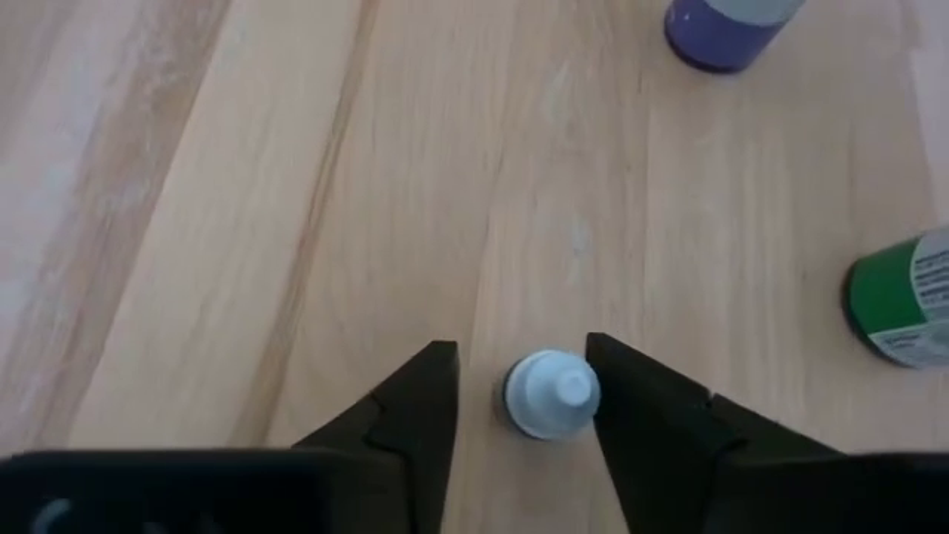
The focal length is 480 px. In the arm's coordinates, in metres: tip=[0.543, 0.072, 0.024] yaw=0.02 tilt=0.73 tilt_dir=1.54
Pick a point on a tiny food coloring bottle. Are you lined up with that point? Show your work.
Tiny food coloring bottle: pixel (552, 393)
Spot straight below the gripper: (522, 350)
Error right in the image ≈ 0.004 m
Error up in the image ≈ -0.011 m
Image right, in the arm's axes = (cos(yaw), sin(yaw)) = (cos(0.02), sin(0.02)) = (1.000, 0.020)
Image up, in the arm's axes = (-sin(yaw), cos(yaw)) = (-0.020, 1.000)
Move = error right × image right + error up × image up = 0.004 × (1.000, 0.020) + (-0.011) × (-0.020, 1.000) = (0.004, -0.011) m
Goal = tip + move = (0.543, 0.072) + (0.004, -0.011) = (0.547, 0.061) m
Length of the move = √(0.004² + (-0.011)²) = 0.012 m
Lined up (within 0.02 m)? 0.012 < 0.02, so yes
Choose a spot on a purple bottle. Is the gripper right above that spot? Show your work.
Purple bottle: pixel (728, 30)
Spot straight below the gripper: (522, 350)
Error right in the image ≈ 0.068 m
Error up in the image ≈ 0.102 m
Image right, in the arm's axes = (cos(yaw), sin(yaw)) = (cos(0.02), sin(0.02)) = (1.000, 0.020)
Image up, in the arm's axes = (-sin(yaw), cos(yaw)) = (-0.020, 1.000)
Move = error right × image right + error up × image up = 0.068 × (1.000, 0.020) + 0.102 × (-0.020, 1.000) = (0.066, 0.103) m
Goal = tip + move = (0.543, 0.072) + (0.066, 0.103) = (0.609, 0.175) m
Length of the move = √(0.066² + 0.103²) = 0.122 m
Lined up (within 0.02 m)? 0.122 ≥ 0.02, so no
